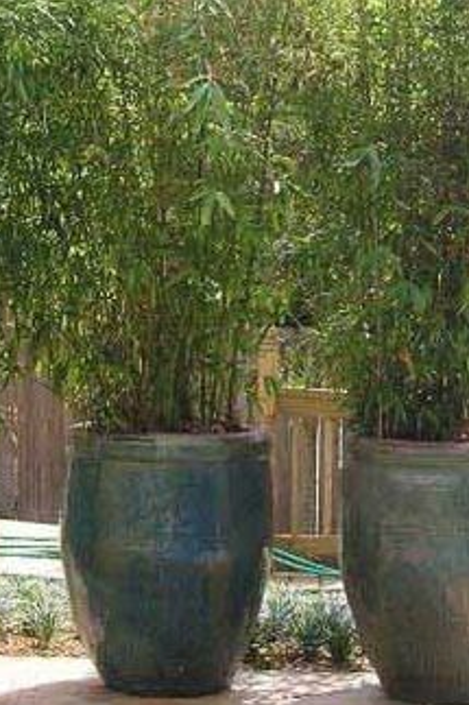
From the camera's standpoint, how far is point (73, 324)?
5.13 m

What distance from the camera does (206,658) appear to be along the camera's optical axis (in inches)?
204

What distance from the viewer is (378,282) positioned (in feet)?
16.3

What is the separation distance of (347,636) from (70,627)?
93 centimetres

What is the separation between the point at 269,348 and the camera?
765cm

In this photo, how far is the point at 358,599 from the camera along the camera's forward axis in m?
5.16

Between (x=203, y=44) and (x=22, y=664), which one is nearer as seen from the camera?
(x=203, y=44)

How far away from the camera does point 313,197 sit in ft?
16.6

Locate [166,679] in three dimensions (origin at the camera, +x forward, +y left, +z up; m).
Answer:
(5.19, 0.18, -0.87)

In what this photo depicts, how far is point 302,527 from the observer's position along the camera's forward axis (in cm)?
881

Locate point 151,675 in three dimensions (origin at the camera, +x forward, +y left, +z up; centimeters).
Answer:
(519, 22, -86)

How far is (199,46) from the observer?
4.73 meters

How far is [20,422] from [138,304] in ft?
18.2

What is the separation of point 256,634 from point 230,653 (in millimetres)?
621

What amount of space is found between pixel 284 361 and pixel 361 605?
126 inches

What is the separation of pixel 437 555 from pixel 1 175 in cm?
148

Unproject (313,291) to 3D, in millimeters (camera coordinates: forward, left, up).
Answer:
(5216, -212, 165)

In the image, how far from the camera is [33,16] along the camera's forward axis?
456 cm

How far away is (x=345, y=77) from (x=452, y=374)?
83 cm
